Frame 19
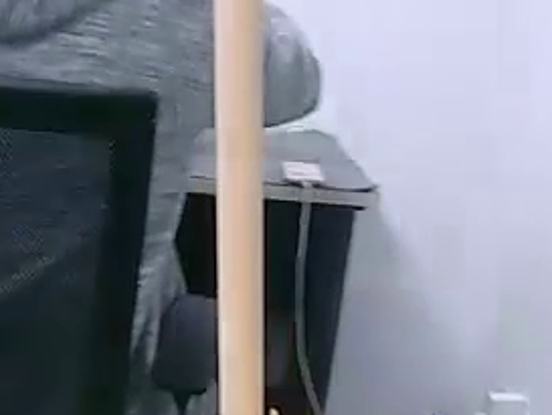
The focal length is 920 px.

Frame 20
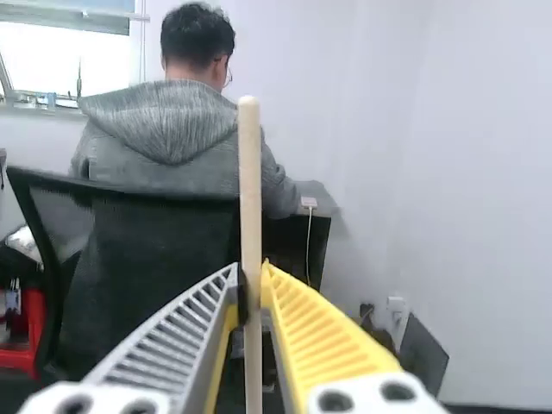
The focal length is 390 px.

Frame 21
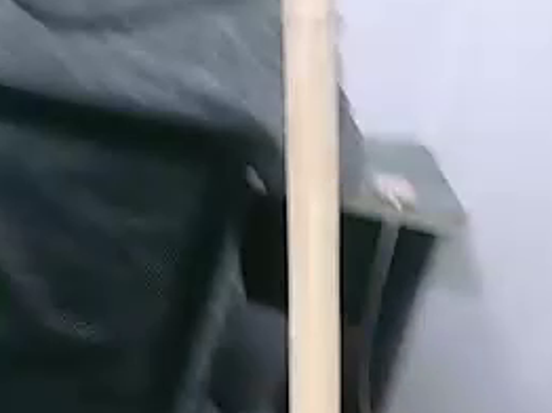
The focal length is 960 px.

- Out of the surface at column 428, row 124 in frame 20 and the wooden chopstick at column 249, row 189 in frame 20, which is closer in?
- The wooden chopstick at column 249, row 189 in frame 20
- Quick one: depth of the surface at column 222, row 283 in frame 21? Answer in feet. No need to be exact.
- 3 feet
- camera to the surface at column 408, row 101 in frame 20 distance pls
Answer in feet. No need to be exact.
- 5 feet
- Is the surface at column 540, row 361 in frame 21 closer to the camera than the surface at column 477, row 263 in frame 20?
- No
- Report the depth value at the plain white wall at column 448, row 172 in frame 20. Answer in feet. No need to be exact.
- 4 feet
